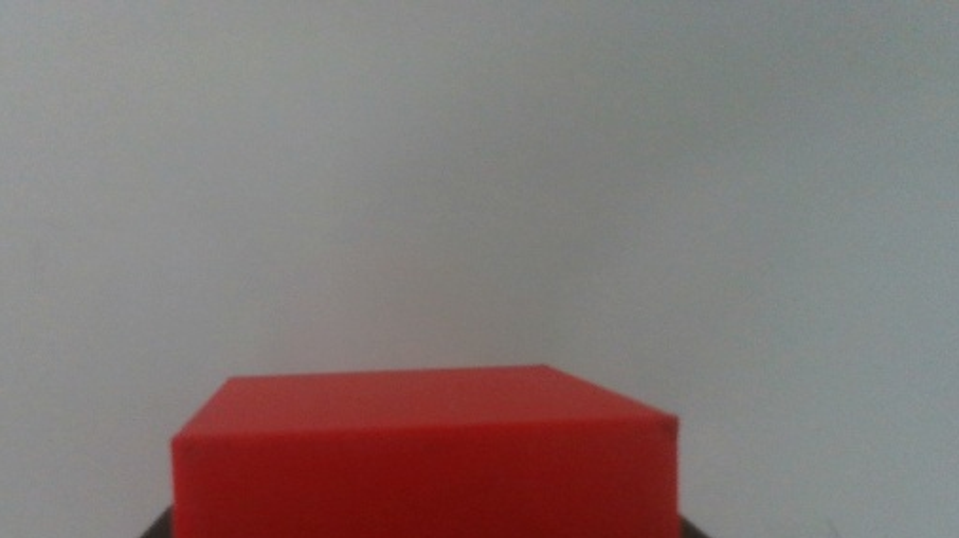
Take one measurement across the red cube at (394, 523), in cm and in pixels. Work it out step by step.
True size ~ 5.6 cm
Edges: (173, 523), (679, 523)
Size in the image = 679 - 173 = 506 px
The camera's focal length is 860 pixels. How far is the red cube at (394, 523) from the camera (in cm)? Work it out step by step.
Depth = focal length * true size / size in the image = 860 * 5.6 / 506 = 9.5 cm
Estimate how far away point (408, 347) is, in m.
0.17
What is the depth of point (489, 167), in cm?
17.4
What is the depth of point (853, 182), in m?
0.18
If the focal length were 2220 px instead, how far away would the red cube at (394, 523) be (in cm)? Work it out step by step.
Depth = focal length * true size / size in the image = 2220 * 5.6 / 506 = 24.6 cm
